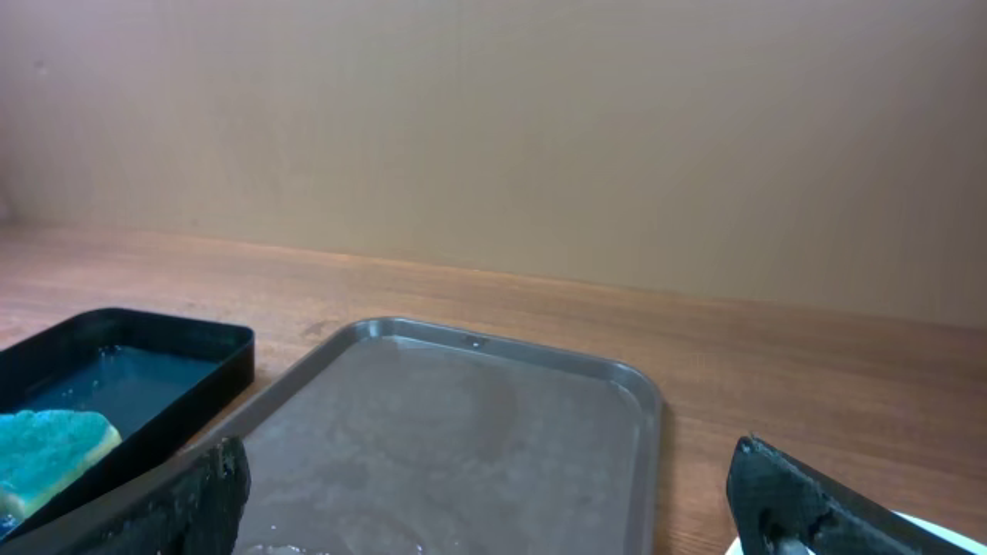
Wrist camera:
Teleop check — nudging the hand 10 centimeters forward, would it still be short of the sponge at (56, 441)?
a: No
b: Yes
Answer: b
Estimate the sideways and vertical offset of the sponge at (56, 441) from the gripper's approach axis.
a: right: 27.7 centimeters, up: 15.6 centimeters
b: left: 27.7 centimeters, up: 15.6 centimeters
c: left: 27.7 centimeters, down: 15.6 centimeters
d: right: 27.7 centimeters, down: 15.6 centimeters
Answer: c
